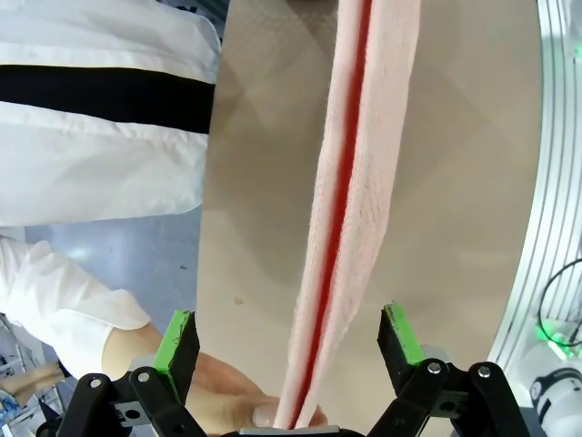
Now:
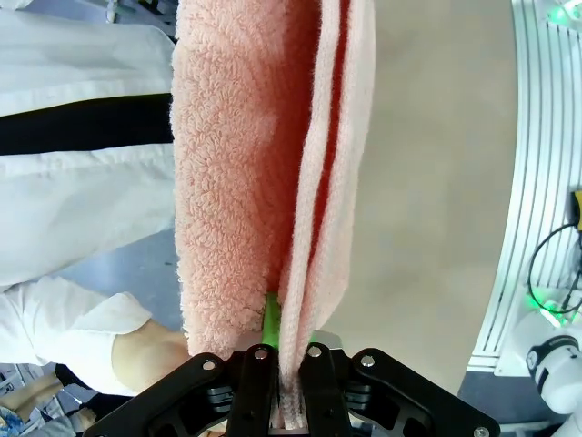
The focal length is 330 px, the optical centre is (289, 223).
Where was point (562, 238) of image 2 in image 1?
[575, 272]
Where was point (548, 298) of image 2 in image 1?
[557, 330]
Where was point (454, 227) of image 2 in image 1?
[471, 254]
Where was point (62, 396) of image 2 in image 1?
[62, 387]
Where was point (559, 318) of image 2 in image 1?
[566, 351]
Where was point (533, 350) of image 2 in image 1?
[537, 380]
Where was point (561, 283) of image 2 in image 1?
[570, 317]
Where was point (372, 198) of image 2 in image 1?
[395, 220]
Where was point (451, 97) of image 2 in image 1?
[478, 128]
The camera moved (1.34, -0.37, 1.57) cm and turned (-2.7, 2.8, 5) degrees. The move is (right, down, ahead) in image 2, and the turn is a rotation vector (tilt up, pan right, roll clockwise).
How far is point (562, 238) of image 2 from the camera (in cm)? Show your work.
In image 1: (575, 272)
Lens distortion: too large to triangulate
Depth by eye ≈ 55.0 cm
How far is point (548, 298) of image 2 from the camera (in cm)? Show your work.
In image 1: (557, 330)
Lens distortion: too large to triangulate
Depth by eye ≈ 57.2 cm
